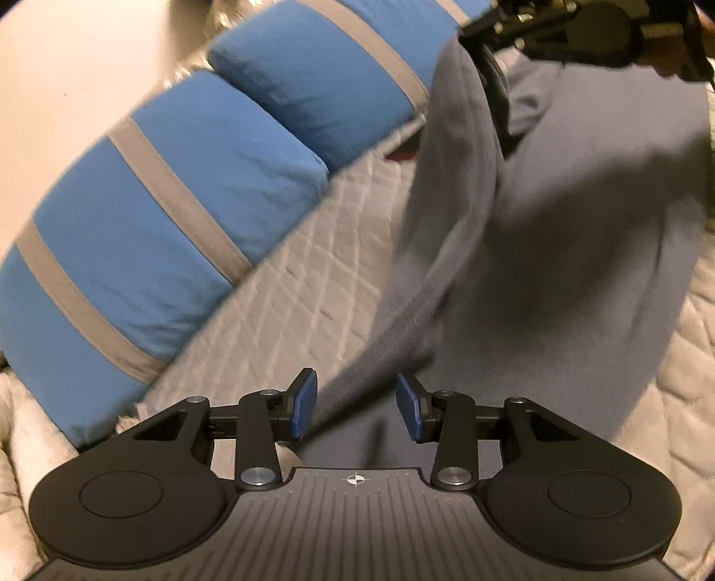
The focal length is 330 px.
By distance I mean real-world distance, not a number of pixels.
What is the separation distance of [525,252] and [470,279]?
43 millimetres

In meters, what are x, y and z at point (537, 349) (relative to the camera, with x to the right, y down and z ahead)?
(0.100, 0.026, 0.163)

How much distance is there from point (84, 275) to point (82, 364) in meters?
0.120

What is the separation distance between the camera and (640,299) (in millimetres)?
136

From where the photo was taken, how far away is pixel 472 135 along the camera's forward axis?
173mm

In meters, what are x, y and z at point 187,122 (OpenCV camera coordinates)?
(-0.233, -0.249, 0.372)

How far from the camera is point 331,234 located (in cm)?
38.7

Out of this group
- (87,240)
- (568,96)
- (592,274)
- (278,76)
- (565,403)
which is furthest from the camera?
(278,76)

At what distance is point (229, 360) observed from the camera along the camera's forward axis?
1.183ft

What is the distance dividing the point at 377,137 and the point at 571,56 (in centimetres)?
37.5

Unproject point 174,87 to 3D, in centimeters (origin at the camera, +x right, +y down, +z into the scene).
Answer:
(-28.0, -33.1, 37.9)

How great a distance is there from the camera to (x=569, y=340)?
15.3cm

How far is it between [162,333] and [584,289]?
462mm

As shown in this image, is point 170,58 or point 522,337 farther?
point 170,58

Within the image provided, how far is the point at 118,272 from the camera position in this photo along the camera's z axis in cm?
35.1

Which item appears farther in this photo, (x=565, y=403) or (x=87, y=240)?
(x=87, y=240)

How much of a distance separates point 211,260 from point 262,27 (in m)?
0.377

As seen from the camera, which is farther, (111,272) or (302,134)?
(302,134)

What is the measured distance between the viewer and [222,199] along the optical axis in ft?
1.300

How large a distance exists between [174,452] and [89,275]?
416 mm

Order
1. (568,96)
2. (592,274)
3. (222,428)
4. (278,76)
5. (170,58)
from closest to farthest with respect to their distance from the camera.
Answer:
(222,428), (592,274), (568,96), (278,76), (170,58)

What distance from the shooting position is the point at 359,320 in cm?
27.9

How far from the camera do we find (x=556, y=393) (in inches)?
5.62
